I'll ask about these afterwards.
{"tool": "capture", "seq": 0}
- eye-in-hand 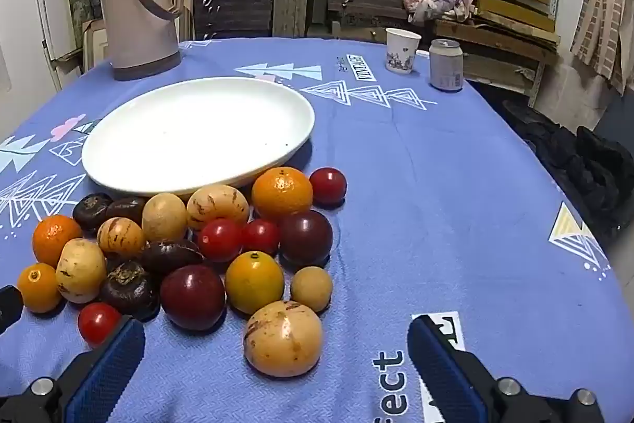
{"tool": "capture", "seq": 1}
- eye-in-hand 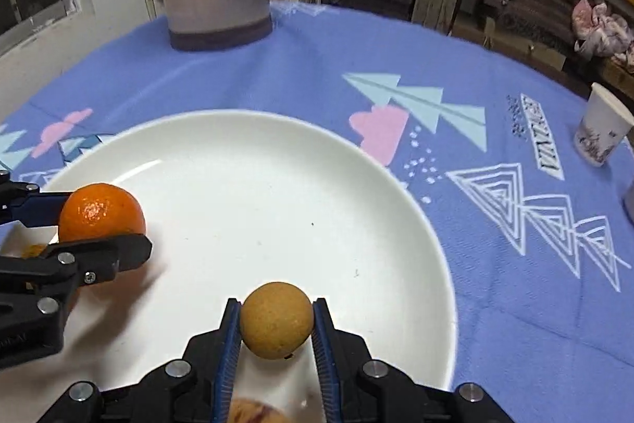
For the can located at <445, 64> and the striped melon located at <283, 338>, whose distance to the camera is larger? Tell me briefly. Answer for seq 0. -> Looks like the can.
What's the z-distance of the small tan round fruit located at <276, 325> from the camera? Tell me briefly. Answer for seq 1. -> Approximately 10.5 cm.
